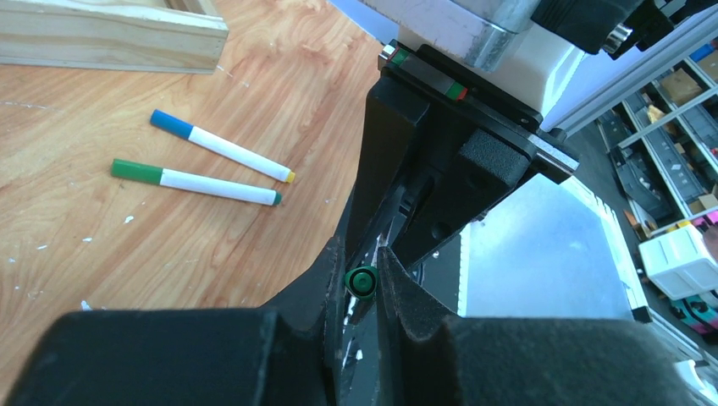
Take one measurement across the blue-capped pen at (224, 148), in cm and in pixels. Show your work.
True size ≈ 11.8 cm
Endpoints: (152, 116), (290, 177)
Size in pixels = √((290 − 152)² + (177 − 116)²) = 151 px
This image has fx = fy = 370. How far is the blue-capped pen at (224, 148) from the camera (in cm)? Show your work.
Depth = focal length × true size / size in pixels = 370 × 11.8 / 151 = 28.9 cm
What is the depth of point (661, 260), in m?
3.11
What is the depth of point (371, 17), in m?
0.62
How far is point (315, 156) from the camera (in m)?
0.38
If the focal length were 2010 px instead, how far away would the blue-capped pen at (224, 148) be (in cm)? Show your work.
Depth = focal length × true size / size in pixels = 2010 × 11.8 / 151 = 157.1 cm
